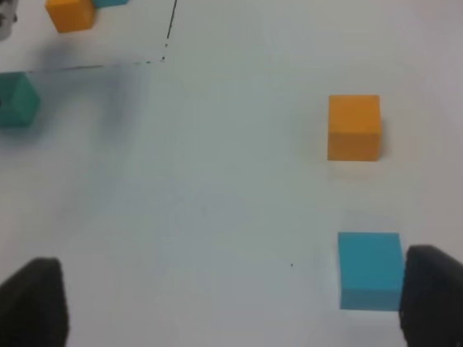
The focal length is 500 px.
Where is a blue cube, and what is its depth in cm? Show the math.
Position in the image: (371, 259)
Edge pixels: (371, 233), (371, 310)
Size in the image = 310 − 233 = 77 px
True size ≈ 4.9 cm
Depth = focal length × true size / size in the image = 500 × 4.9 / 77 = 31.8 cm
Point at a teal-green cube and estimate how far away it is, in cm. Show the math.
Position in the image: (18, 105)
Edge pixels: (7, 74), (10, 126)
Size in the image = √((10 − 7)² + (126 − 74)²) = 52 px
True size ≈ 4.8 cm
Depth = focal length × true size / size in the image = 500 × 4.8 / 52 = 46.2 cm
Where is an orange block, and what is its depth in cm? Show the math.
Position in the image: (355, 116)
Edge pixels: (354, 96), (354, 160)
Size in the image = 160 − 96 = 64 px
True size ≈ 5.0 cm
Depth = focal length × true size / size in the image = 500 × 5.0 / 64 = 39.1 cm
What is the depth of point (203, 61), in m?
0.496
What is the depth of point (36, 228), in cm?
40.3
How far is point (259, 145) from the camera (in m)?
0.423
